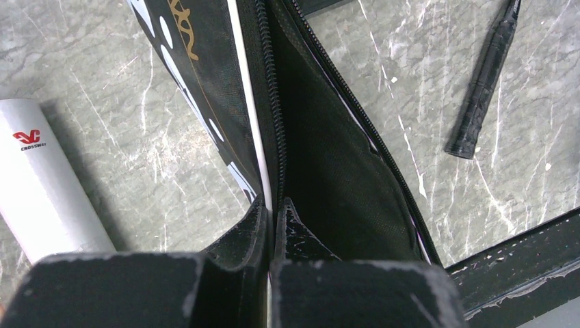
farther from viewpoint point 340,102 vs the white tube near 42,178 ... The white tube near 42,178
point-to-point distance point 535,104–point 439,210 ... 183 mm
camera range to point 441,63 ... 351 mm
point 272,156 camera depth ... 114 mm
